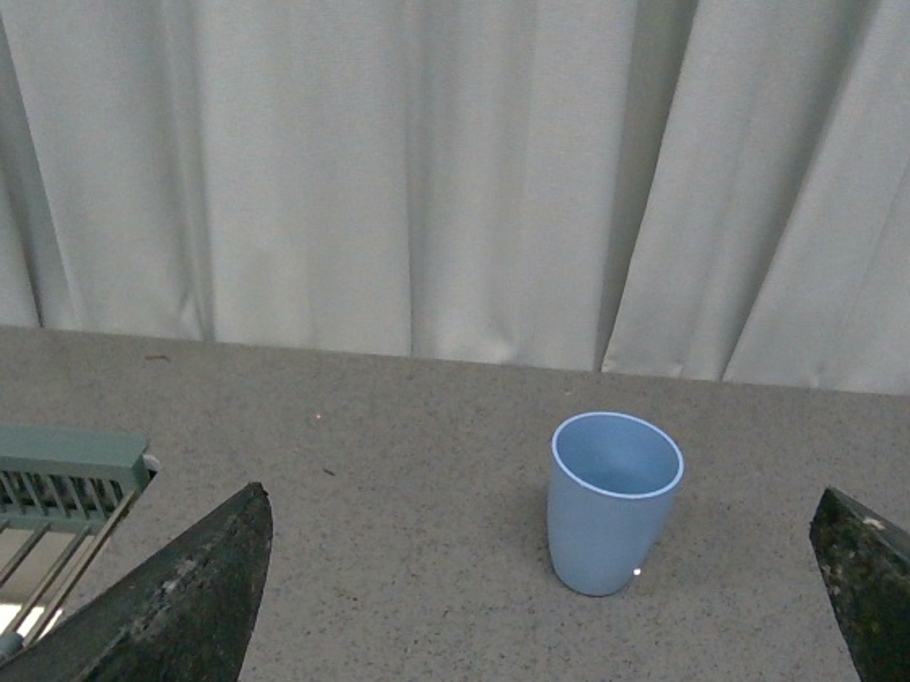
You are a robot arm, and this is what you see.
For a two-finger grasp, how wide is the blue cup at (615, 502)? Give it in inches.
The blue cup at (615, 502): about 2.8 in.
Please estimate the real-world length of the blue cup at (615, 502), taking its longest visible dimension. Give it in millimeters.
117 mm, roughly.
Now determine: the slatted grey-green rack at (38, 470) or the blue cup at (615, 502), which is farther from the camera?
The slatted grey-green rack.
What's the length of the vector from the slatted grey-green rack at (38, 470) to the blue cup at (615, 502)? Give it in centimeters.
The distance is about 42.1 cm.
